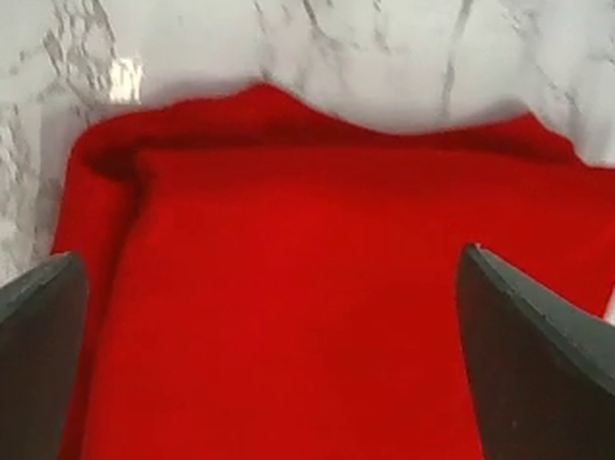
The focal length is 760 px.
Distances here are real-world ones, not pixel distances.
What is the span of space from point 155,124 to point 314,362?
0.12 meters

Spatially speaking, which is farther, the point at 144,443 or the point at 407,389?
the point at 407,389

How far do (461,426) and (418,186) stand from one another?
0.451ft

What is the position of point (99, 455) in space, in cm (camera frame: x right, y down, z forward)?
(-7.5, 8.1, 27.5)

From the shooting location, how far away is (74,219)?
0.783 ft

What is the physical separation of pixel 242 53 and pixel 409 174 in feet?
0.25

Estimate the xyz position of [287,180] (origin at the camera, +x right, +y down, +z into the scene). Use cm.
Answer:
(-0.7, -1.7, 25.2)

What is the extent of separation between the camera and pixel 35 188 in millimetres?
242

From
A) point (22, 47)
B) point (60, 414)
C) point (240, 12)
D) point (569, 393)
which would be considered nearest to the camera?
point (569, 393)

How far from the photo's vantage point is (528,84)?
0.32 metres

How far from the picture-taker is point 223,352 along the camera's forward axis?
0.918 feet

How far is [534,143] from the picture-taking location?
328mm

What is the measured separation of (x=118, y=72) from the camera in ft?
0.78

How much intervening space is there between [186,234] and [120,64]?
2.31 inches

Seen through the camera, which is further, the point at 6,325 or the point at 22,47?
the point at 22,47

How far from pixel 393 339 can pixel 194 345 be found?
0.09m

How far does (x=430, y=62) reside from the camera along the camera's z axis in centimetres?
29.5

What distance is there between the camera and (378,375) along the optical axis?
0.32 meters

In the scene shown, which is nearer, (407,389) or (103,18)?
(103,18)

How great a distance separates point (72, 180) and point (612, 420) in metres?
0.19

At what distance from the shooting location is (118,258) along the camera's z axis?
244 millimetres

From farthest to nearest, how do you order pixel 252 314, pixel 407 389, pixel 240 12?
pixel 407 389 → pixel 252 314 → pixel 240 12

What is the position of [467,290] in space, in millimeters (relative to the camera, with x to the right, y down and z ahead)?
(29, 11, 139)
